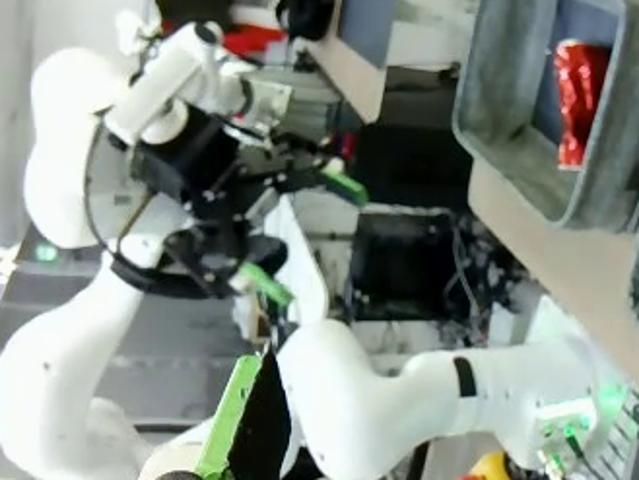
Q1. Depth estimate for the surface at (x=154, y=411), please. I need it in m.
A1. 4.5

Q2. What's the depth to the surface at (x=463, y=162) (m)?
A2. 1.9

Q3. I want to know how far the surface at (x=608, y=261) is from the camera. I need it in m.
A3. 0.7

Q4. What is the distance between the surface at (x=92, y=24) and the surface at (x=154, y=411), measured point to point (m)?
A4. 3.0

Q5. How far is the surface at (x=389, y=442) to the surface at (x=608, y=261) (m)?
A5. 0.3

